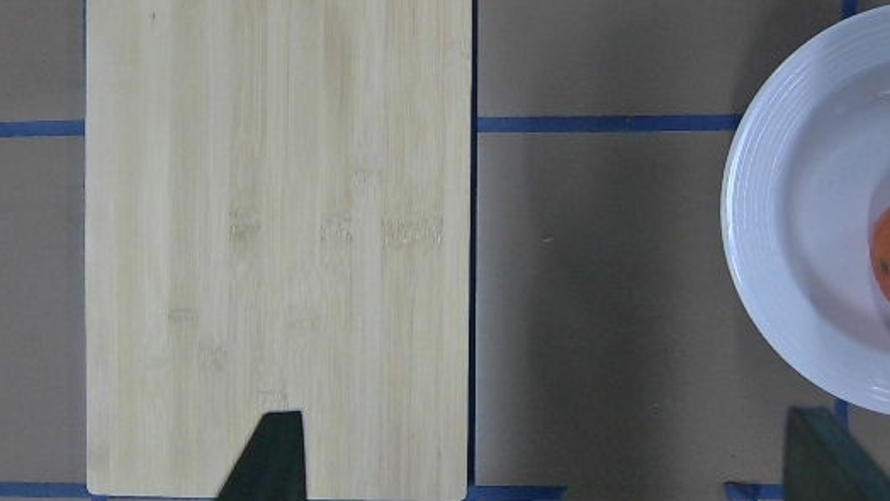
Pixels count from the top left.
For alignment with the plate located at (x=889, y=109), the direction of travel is right.
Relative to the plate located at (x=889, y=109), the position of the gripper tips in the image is lower.
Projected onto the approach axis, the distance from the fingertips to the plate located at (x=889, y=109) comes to 325 mm.
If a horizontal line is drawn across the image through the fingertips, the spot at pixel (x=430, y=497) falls below it.
